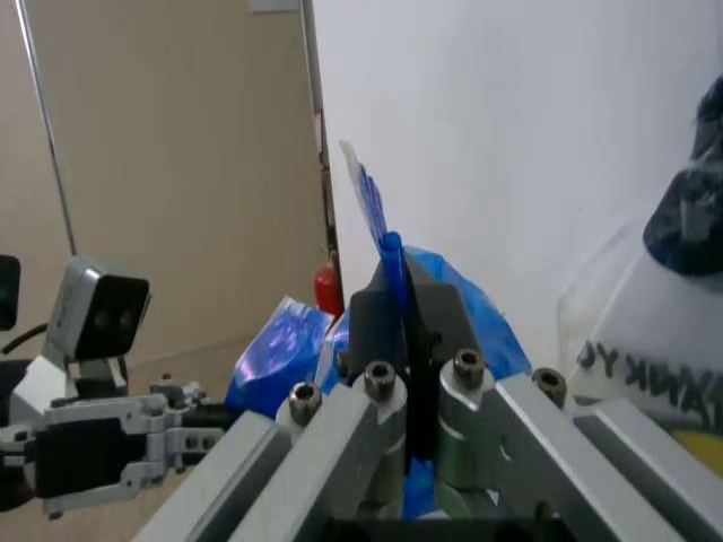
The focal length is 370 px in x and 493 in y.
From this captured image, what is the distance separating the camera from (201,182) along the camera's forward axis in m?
2.05

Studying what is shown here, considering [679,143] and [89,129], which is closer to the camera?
[679,143]

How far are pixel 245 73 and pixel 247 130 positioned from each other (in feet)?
0.76

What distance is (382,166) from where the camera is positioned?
695 mm

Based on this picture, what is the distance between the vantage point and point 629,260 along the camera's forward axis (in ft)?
0.99

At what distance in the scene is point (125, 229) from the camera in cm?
195.1

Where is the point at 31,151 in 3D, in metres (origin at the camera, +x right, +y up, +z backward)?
(-1.595, 0.438, -1.767)

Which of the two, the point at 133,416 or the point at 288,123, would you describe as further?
the point at 288,123

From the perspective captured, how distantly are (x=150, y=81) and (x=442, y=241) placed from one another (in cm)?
193.4

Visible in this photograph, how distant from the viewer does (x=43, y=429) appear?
0.18 metres

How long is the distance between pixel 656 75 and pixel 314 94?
2.12 metres

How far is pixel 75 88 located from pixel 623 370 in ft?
7.64

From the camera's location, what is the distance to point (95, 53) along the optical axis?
180.0cm

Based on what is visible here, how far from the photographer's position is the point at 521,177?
0.42 meters

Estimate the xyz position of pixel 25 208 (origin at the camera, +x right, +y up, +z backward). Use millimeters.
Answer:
(-1644, 234, -1789)

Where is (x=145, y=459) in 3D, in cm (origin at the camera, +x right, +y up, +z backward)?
(-11.2, -7.4, -19.1)

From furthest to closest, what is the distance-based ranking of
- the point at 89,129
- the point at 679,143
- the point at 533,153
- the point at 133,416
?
the point at 89,129 → the point at 533,153 → the point at 679,143 → the point at 133,416

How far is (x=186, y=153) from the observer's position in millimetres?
2005

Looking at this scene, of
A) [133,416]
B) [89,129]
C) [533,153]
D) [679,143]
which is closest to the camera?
[133,416]

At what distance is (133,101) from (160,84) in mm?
150

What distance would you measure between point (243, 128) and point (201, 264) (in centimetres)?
63.8

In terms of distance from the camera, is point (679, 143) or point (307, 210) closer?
point (679, 143)

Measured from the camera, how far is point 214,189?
6.827 feet
